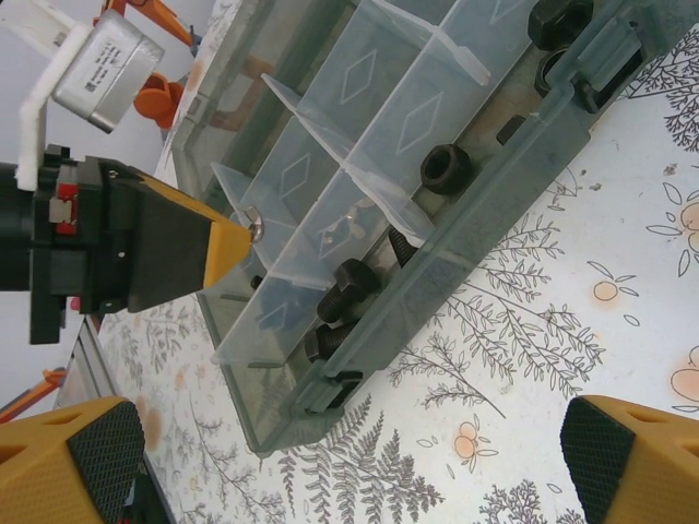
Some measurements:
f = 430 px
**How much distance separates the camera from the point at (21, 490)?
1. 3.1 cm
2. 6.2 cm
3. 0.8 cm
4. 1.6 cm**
2

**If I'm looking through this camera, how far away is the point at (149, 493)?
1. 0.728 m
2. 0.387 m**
2

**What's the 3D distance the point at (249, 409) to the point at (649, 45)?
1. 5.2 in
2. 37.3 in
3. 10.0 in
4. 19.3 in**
3

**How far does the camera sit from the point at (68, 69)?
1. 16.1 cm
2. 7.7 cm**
1

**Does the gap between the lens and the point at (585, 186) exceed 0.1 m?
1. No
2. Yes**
2

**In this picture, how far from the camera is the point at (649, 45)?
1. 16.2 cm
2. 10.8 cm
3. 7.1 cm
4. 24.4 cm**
1

